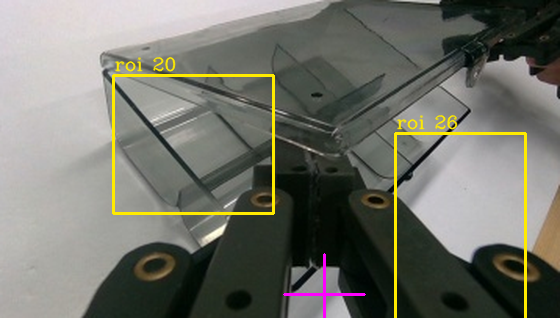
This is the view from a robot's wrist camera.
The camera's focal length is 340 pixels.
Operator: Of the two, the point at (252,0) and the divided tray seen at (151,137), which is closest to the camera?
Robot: Closer: the divided tray seen at (151,137)
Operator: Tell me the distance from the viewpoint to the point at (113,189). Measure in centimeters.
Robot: 16.5 cm, roughly.
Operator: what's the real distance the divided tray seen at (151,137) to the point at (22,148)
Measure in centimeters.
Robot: Roughly 7.5 cm in a straight line.
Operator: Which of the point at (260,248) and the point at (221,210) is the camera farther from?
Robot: Probably the point at (221,210).
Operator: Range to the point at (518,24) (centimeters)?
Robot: It's roughly 25.4 cm from the lens.
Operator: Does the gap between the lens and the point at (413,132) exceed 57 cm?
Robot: no
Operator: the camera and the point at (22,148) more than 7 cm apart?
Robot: yes
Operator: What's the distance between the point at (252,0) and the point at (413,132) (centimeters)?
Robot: Around 18.7 cm.
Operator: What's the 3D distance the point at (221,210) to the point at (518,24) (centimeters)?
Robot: Close to 26.8 cm.
